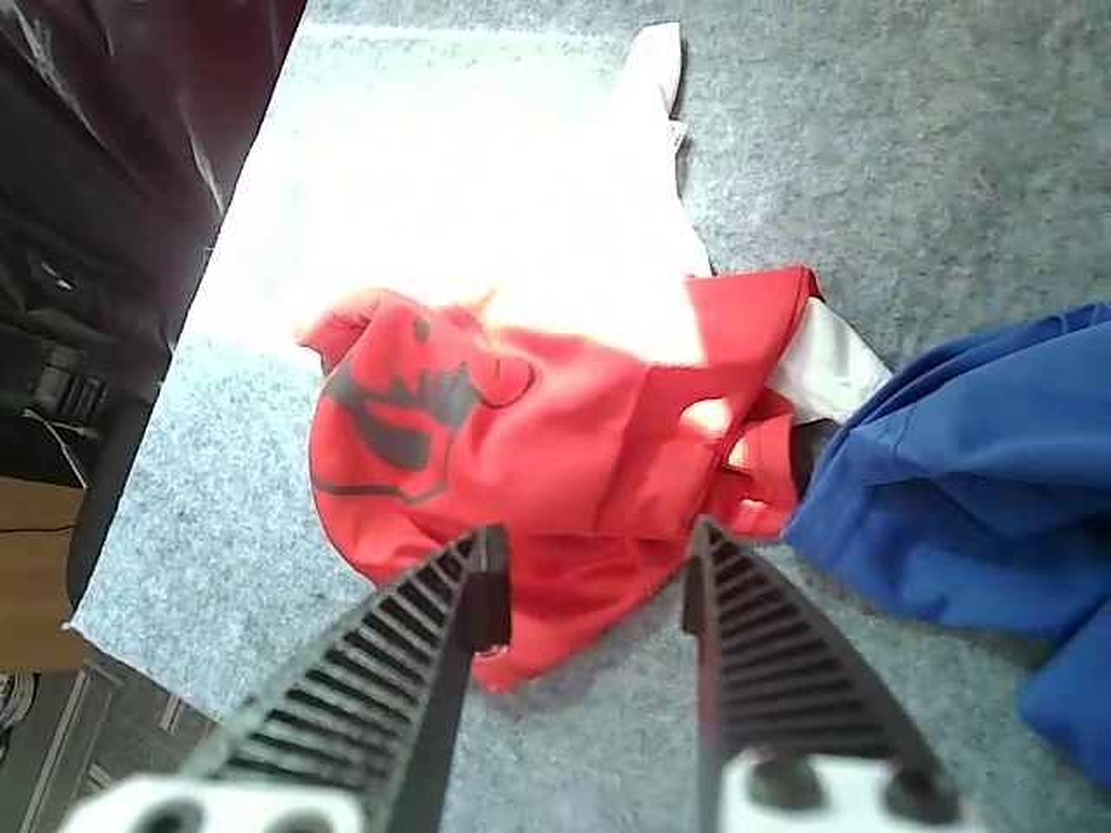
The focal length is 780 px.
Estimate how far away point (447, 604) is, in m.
0.11
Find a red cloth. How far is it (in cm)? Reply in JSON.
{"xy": [457, 424], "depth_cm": 27.2}
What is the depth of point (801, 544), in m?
0.28
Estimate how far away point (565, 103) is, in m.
0.38
